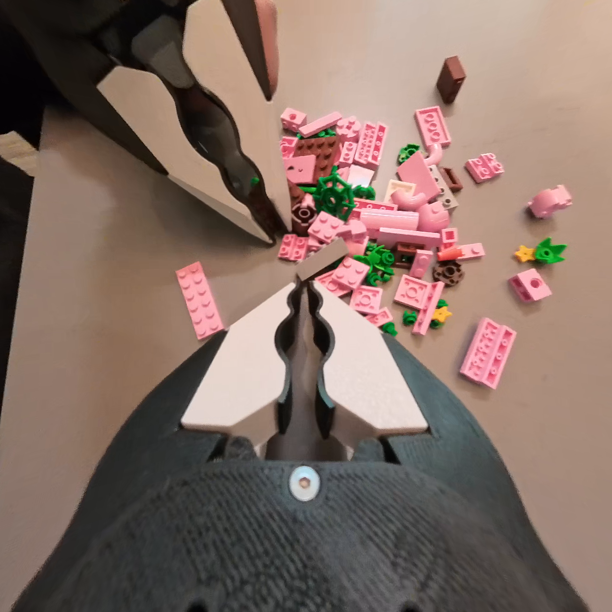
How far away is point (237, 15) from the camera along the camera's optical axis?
0.355 feet

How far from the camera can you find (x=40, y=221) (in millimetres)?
186

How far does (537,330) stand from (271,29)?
0.706 ft

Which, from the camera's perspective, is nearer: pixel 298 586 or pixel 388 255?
pixel 298 586

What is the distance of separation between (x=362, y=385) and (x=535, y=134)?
21.3 cm

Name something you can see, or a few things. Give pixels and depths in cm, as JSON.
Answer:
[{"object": "brown brick", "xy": [450, 79], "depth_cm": 17.0}, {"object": "long pink plate", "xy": [198, 299], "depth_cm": 15.8}, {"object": "pink brick", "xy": [488, 353], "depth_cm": 13.1}, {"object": "grey four-stud brick", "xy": [323, 261], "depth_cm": 14.8}]

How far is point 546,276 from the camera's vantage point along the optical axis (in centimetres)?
14.5

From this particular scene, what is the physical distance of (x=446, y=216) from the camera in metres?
0.147

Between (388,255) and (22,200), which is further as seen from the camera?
(22,200)

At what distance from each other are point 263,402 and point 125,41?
0.162m

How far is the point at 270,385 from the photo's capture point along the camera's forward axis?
0.243 ft

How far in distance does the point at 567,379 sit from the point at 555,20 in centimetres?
26.4

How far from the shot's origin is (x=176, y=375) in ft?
0.254

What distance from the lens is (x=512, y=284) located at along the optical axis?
145mm

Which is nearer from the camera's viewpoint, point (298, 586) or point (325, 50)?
point (298, 586)

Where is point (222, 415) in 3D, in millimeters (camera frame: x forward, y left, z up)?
(66, 22, -28)

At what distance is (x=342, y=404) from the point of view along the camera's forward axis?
0.069 meters

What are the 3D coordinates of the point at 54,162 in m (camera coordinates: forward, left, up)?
(0.200, 0.196, 0.112)
